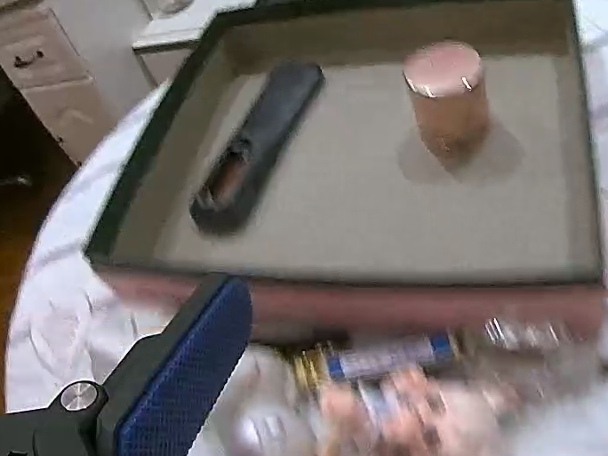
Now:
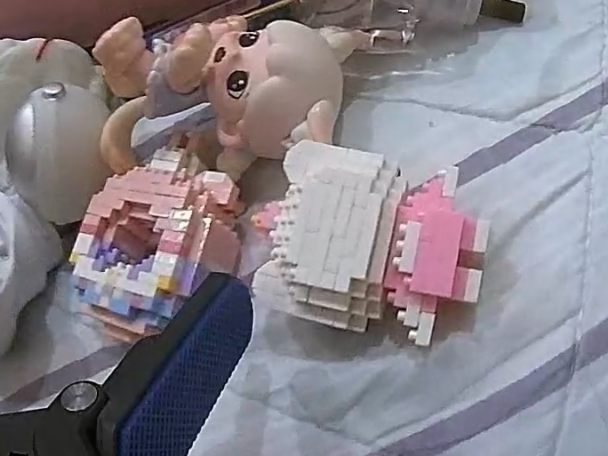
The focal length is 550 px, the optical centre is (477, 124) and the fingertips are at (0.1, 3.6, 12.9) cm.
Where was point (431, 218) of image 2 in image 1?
out of view
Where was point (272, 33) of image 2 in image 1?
[455, 406]
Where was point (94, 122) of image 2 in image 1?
[309, 442]
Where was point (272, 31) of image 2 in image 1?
[455, 405]
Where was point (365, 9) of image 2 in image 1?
[513, 370]
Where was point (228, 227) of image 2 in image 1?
out of view
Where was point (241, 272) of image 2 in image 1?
out of view
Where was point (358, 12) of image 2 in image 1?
[508, 370]
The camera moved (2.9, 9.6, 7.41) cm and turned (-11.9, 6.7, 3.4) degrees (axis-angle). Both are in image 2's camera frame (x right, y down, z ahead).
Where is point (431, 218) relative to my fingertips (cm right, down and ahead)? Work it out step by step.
Same point in image 1: out of view, so can't triangulate
Depth ~ 12.3 cm
Right of the camera = (x - centre x) * depth / focal length = (431 - 477) * 12.3 / 550 = -1.0 cm
Down from the camera = (y - centre y) * depth / focal length = (218 - 124) * 12.3 / 550 = 2.1 cm
From the fingertips = (right, down, depth) - fingertips = (-1.0, 2.1, 12.3) - (0.1, 3.6, 12.9) = (-1.1, -1.5, -0.6) cm
Is that point where the fingertips would close? maybe
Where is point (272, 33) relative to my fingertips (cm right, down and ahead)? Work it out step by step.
Same point in image 1: (455, 406)
Lens distortion: too large to triangulate
Depth ~ 14.2 cm
Right of the camera ~ -5.6 cm
Down from the camera ~ -2.5 cm
From the fingertips = (right, down, depth) - fingertips = (-5.6, -2.5, 14.2) - (0.1, 3.6, 12.9) = (-5.7, -6.1, 1.3) cm
Is that point where the fingertips would close? no
